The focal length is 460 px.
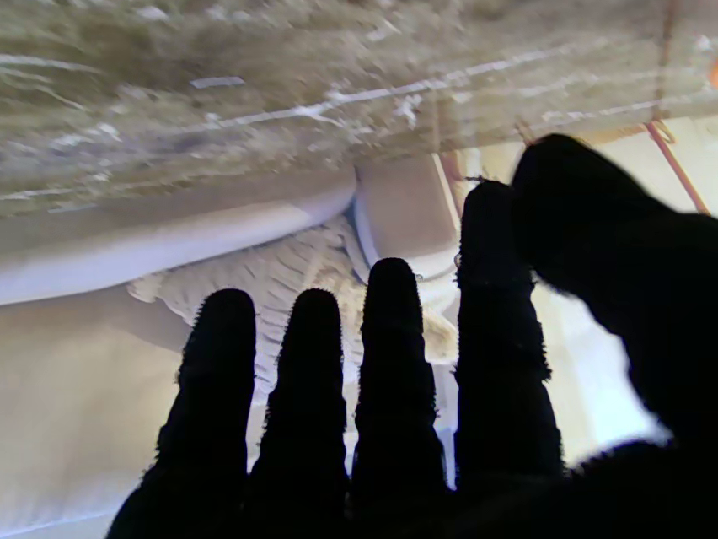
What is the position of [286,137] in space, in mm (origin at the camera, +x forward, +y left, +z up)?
(341, 54, 98)

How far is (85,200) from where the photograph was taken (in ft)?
1.406

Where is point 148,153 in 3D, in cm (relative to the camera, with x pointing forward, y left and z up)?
(33.3, 15.1, 8.3)

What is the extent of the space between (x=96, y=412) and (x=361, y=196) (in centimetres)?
30.7

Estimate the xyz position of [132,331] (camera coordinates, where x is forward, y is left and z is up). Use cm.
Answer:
(43.6, 20.9, -5.7)

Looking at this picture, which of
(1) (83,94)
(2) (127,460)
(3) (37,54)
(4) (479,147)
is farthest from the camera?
(4) (479,147)

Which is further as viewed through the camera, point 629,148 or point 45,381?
point 629,148

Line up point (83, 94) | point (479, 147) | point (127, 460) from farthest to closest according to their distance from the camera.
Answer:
point (479, 147) > point (127, 460) > point (83, 94)

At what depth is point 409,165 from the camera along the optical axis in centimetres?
45.9

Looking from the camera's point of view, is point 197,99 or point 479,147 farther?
point 479,147

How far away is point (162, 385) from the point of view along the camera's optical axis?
1.375 feet

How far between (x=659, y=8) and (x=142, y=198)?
1.414ft

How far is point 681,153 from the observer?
47.5cm

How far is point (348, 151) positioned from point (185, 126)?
0.147 meters

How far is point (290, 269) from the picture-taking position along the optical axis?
44.6 cm

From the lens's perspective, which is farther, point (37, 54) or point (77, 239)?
point (77, 239)

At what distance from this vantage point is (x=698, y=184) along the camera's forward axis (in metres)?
0.468

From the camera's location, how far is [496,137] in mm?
427

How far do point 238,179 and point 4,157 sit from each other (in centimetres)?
17.6

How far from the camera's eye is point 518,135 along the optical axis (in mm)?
434

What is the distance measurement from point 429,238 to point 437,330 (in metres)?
0.087

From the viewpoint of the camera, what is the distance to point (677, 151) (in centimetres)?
47.6

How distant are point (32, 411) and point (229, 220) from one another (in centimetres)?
23.5
